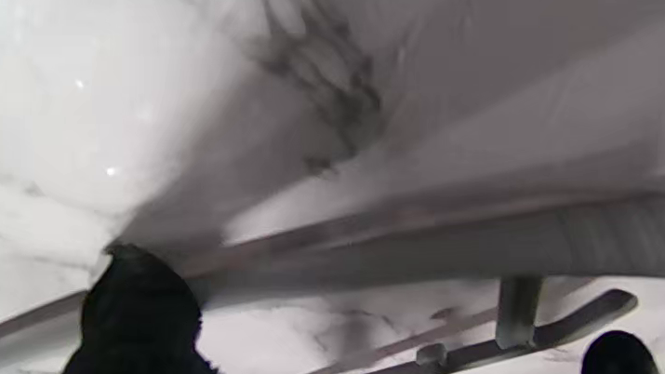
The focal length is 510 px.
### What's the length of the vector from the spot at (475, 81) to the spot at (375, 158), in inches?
Just about 0.9 in.

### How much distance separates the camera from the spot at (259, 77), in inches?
Around 3.4 in.

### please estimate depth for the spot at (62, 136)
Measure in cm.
It's 9.3 cm away.

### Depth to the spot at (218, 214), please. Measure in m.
0.111 m, roughly.

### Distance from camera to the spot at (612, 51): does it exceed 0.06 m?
Yep.

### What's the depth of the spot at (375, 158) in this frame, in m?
Close to 0.102 m.

